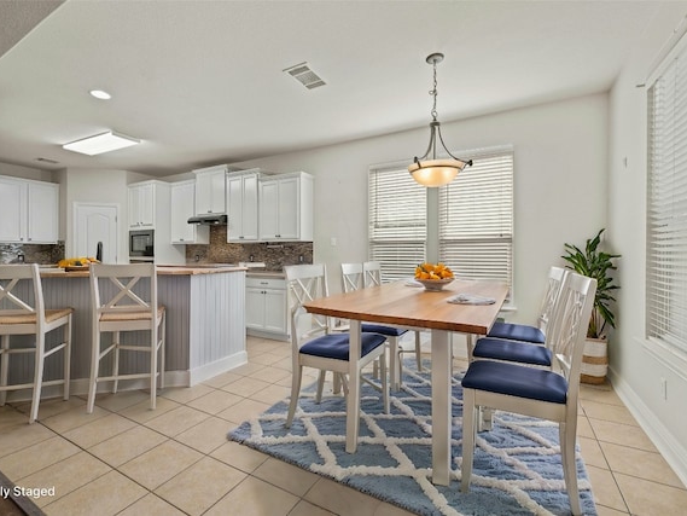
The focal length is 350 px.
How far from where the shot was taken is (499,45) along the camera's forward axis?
2521 mm

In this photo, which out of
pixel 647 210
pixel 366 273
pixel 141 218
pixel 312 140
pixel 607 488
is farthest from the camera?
pixel 141 218

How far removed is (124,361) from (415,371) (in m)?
2.57

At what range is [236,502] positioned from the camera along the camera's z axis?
156cm

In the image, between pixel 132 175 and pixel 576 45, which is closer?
pixel 576 45

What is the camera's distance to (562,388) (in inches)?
61.8

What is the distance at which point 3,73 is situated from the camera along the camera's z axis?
2.73m

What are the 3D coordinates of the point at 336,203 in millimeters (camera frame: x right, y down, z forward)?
(-107, -743, 4750)

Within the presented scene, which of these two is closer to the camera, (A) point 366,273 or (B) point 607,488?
(B) point 607,488

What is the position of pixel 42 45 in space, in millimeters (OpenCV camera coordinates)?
(-2124, -1499, 2370)

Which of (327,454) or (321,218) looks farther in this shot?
(321,218)

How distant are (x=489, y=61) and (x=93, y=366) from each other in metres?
3.70

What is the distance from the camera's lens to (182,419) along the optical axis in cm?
233

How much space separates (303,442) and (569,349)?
1.51 m

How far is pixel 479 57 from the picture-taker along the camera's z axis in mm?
2666

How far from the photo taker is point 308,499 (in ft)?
5.21

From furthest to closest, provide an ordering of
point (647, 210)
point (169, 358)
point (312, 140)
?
point (312, 140) → point (169, 358) → point (647, 210)

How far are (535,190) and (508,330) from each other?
1.72m

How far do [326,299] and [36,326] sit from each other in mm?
1942

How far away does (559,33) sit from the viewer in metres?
2.42

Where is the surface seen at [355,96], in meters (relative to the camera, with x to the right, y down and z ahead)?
(0.11, -1.52, 3.28)

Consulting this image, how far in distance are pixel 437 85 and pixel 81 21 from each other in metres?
2.67

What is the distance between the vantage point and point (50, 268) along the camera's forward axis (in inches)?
135
